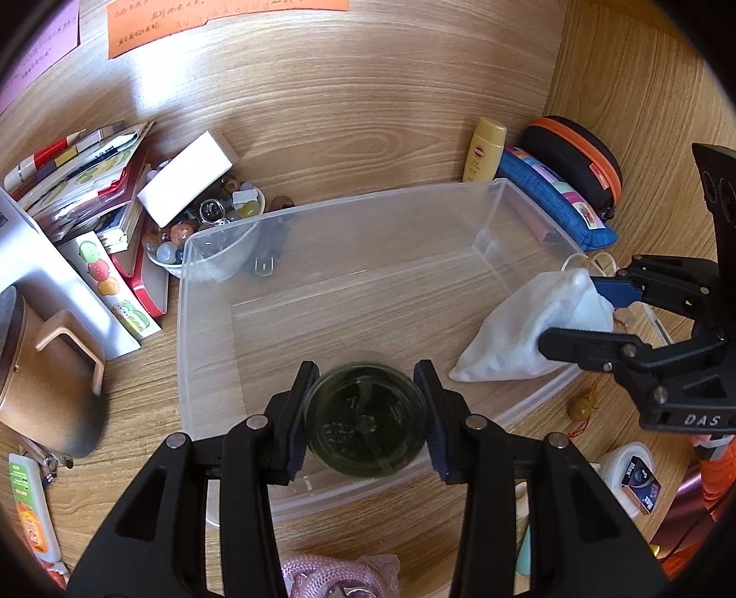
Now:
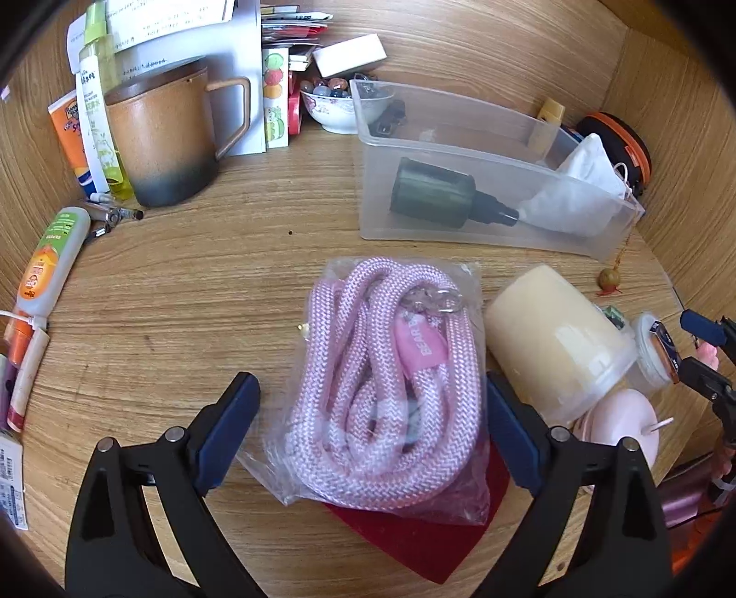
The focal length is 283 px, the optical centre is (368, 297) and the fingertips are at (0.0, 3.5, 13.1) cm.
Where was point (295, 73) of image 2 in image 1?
[121, 253]
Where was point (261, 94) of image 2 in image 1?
[98, 296]
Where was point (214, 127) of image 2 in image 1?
[74, 362]
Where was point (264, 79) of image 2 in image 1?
[91, 278]
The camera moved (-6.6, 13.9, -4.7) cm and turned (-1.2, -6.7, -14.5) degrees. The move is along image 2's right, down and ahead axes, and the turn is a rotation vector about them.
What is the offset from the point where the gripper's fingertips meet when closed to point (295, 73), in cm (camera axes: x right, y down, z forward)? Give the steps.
Same point in image 1: (121, 253)
Lens distortion: too large to triangulate
Depth ≈ 19.9 cm
Right of the camera ≈ -6.9 cm
Down from the camera ≈ -21.2 cm
From the fingertips = (right, down, depth) - fingertips = (-6.9, -21.2, 19.9) - (0.0, 3.5, 13.1) = (-6.9, -24.7, 6.8) cm
Between the fingers? no
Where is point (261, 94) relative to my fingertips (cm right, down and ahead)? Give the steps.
Same point in image 1: (98, 296)
Lens distortion: too large to triangulate
Depth ≈ 19.5 cm
Right of the camera ≈ -9.7 cm
Down from the camera ≈ -18.5 cm
From the fingertips = (right, down, depth) - fingertips = (-9.7, -18.5, 19.5) - (0.0, 3.5, 13.1) = (-9.7, -22.0, 6.4) cm
Between the fingers? no
